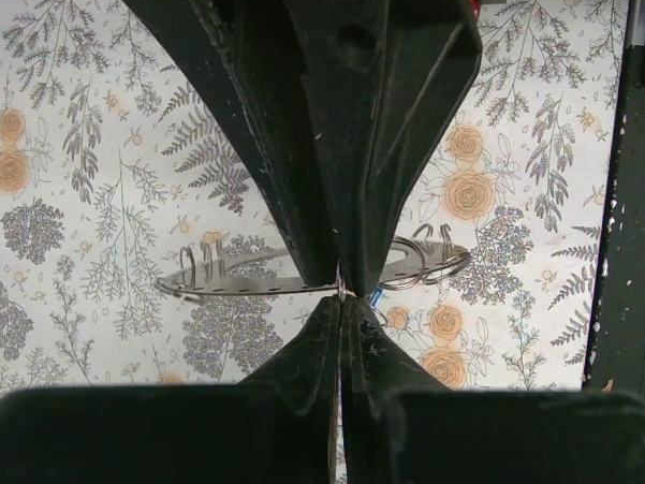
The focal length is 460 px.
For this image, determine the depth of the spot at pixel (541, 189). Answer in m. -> 0.361
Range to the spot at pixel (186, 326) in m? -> 0.415
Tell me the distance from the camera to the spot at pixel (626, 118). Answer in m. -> 0.348
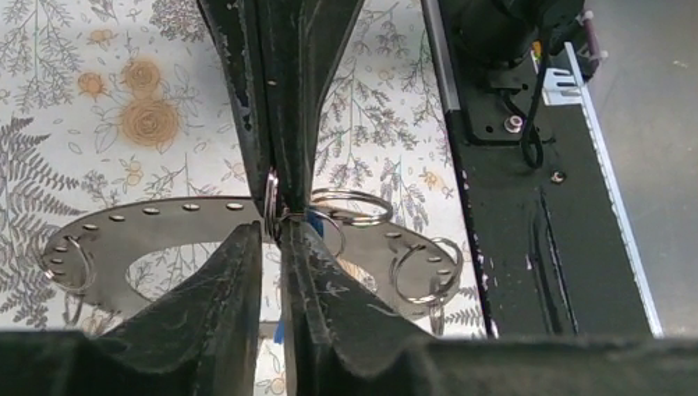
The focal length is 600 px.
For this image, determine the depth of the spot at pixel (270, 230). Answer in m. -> 0.141
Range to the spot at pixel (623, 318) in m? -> 0.463
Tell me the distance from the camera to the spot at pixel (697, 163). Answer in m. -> 0.535
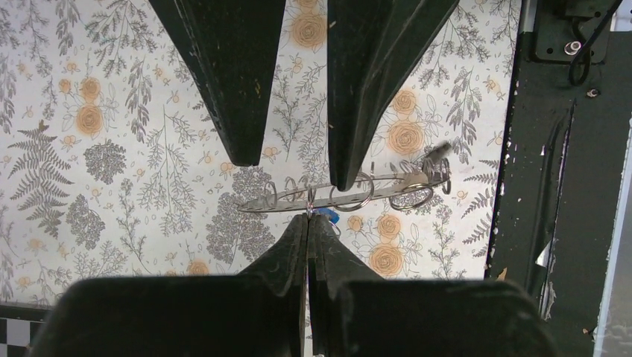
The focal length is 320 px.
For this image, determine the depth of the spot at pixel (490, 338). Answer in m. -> 0.029
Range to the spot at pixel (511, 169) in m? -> 0.359
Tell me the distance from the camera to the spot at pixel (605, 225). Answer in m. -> 0.347
